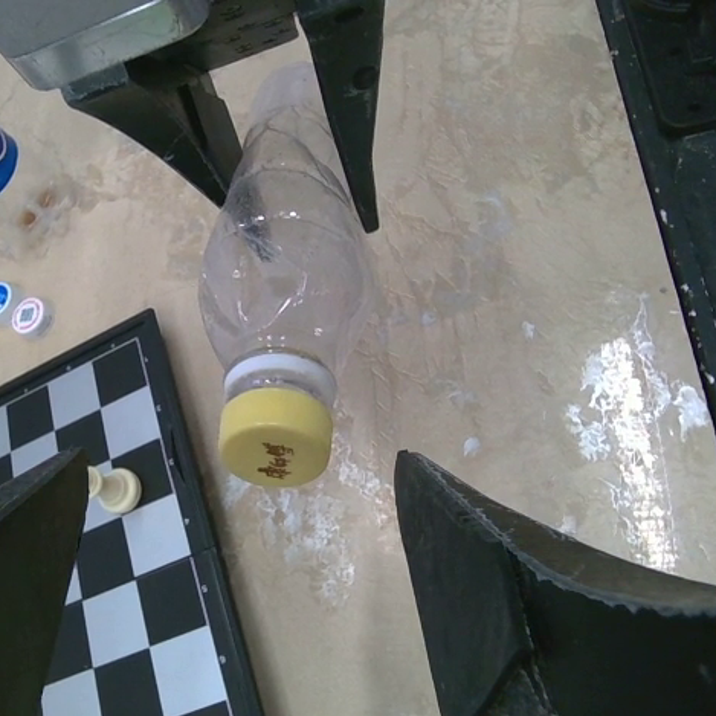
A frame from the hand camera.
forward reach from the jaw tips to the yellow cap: 0.3 inches
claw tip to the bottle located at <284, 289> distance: 2.1 inches
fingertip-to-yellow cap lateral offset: Right: 0.4 inches
